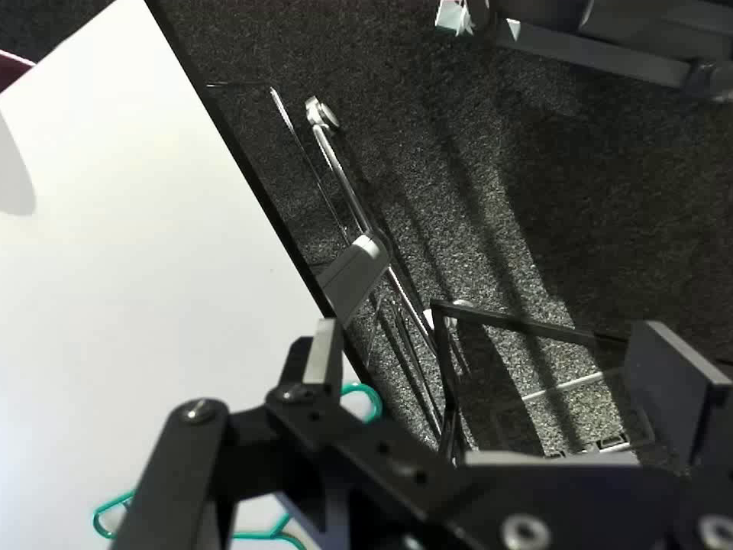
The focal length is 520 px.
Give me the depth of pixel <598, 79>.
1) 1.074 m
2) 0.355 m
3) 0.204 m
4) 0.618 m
1) 1.074 m
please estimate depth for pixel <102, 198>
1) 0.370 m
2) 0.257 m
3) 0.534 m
3) 0.534 m
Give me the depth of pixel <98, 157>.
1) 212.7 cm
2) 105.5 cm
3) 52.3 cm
3) 52.3 cm
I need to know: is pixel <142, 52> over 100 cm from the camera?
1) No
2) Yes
1) No
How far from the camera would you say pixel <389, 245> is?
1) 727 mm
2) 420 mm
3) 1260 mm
3) 1260 mm
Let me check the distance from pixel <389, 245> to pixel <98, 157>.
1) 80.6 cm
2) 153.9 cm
1) 80.6 cm
